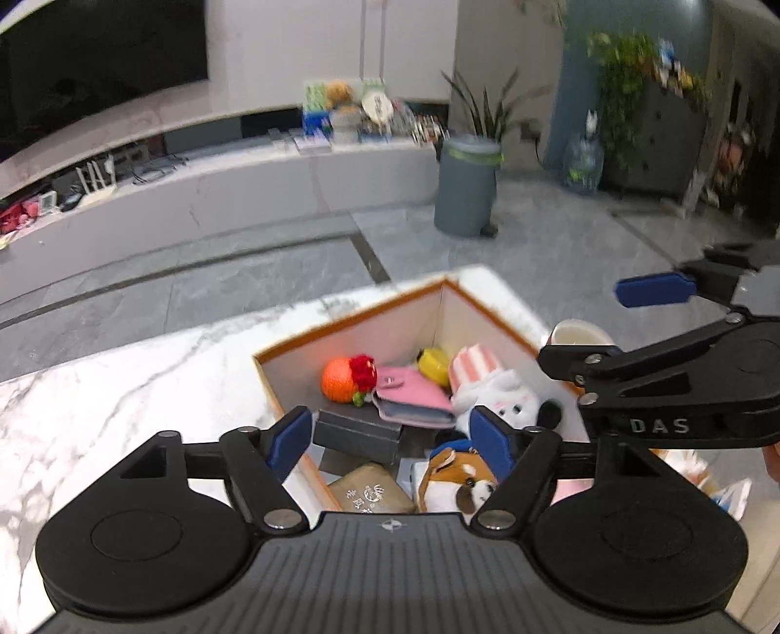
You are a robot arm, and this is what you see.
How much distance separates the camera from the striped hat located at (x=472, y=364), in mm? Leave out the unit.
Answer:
330
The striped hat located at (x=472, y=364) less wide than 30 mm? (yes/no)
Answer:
no
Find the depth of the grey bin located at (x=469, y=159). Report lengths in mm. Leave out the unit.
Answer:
1254
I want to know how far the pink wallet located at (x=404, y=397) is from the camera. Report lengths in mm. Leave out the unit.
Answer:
328
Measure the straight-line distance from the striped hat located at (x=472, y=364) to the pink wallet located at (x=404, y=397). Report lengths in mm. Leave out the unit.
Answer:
69
